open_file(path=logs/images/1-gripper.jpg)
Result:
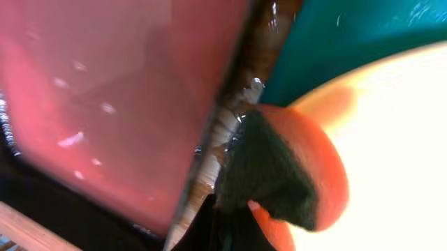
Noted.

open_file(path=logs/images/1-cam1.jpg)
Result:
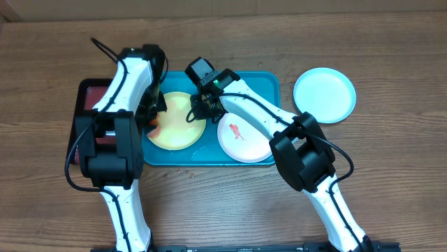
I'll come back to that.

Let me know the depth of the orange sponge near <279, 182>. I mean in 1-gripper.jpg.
About 0.088 m.
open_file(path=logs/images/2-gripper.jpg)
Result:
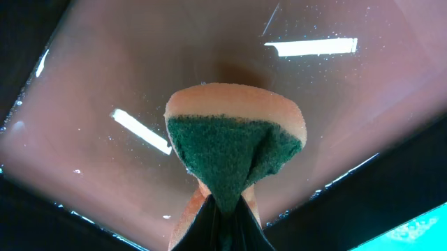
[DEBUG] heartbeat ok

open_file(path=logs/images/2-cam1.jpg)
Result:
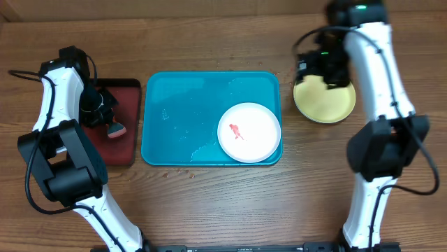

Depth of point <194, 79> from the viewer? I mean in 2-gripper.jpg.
That's 0.119 m.
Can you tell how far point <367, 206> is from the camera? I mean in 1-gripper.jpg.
About 0.111 m from the camera.
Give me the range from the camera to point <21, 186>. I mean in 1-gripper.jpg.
Around 0.202 m.
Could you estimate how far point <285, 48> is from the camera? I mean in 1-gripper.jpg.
Maybe 0.092 m.
